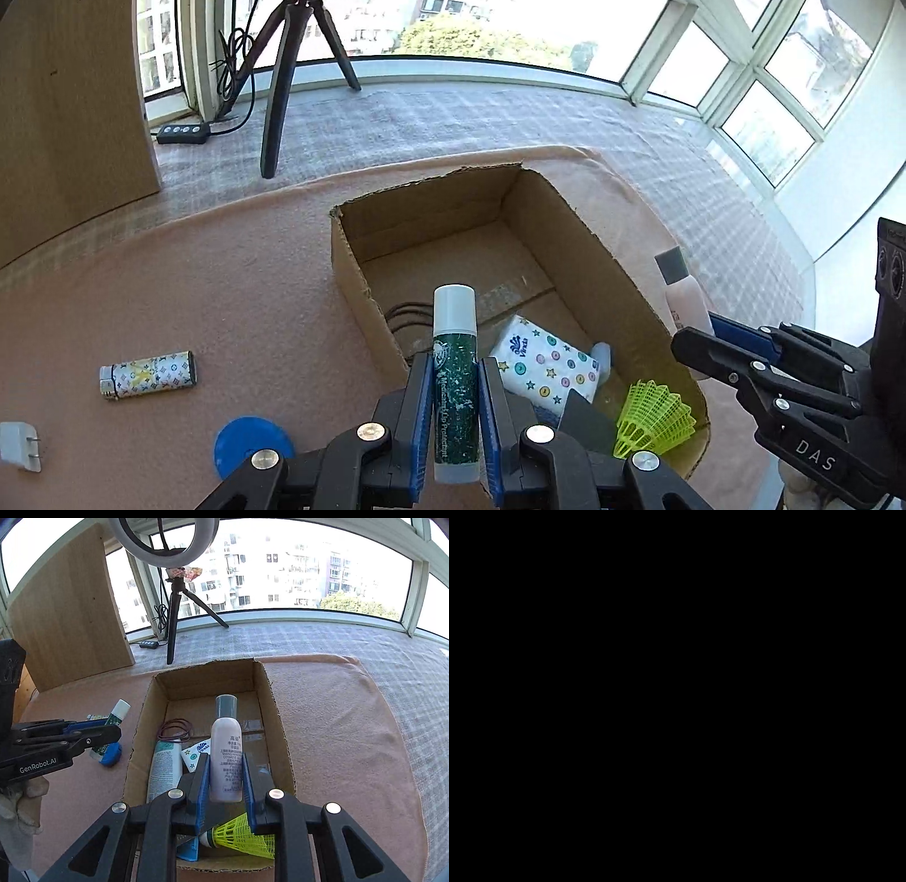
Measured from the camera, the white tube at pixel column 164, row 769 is 0.21 metres away.
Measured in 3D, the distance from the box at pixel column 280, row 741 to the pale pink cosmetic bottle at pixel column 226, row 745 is 0.10 metres.
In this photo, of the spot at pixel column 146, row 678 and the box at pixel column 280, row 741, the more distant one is the spot at pixel column 146, row 678.
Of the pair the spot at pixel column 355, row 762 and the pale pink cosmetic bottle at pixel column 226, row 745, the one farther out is the spot at pixel column 355, row 762.
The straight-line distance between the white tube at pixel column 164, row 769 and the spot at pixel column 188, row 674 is 0.15 metres.
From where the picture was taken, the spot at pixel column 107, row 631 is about 0.38 metres away.
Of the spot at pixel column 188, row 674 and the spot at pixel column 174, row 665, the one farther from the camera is the spot at pixel column 174, row 665.
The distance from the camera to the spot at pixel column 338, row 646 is 0.39 metres.
